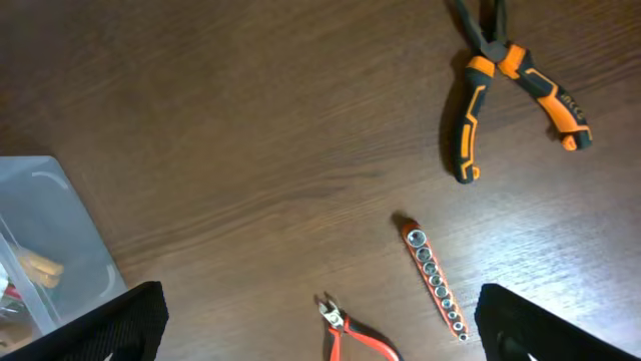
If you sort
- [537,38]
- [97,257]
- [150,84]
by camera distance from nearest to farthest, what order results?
1. [537,38]
2. [150,84]
3. [97,257]

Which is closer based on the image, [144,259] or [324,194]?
[324,194]

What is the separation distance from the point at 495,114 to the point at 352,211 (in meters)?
0.151

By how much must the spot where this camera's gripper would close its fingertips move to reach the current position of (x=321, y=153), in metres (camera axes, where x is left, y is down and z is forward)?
(-0.003, -0.058, 0.206)

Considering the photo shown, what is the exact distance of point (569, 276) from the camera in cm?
29.8

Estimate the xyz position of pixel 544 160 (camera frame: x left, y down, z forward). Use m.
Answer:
(-0.199, -0.016, 0.283)

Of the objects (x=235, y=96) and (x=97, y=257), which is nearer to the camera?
(x=235, y=96)

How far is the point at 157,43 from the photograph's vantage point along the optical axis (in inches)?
11.83

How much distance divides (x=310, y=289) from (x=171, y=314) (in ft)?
0.509

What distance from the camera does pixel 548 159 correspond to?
282 millimetres

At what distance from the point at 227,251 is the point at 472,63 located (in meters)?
0.280

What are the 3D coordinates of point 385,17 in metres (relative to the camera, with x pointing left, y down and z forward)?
(-0.058, -0.138, 0.277)

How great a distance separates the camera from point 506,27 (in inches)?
10.10

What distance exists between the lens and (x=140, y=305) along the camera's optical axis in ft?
0.270

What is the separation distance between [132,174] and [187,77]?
0.113 metres

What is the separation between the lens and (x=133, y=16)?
29.9cm

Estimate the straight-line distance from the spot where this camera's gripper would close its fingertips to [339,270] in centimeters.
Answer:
23.2

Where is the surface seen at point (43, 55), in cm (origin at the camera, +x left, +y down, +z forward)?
(26.7, -12.0, 31.4)

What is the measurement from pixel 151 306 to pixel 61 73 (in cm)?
33.5

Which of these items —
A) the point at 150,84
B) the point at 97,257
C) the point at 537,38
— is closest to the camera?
the point at 537,38

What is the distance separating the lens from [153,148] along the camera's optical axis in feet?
1.040

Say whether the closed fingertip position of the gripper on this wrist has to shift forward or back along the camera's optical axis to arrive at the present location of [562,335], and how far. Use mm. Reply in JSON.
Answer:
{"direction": "back", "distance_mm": 31}

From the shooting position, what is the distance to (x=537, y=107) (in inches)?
10.87

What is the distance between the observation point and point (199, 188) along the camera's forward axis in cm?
31.9

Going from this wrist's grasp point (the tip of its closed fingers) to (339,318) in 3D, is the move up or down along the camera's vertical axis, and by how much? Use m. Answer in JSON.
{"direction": "down", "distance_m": 0.101}

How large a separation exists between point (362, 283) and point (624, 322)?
244mm

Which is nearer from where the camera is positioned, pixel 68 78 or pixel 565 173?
pixel 565 173
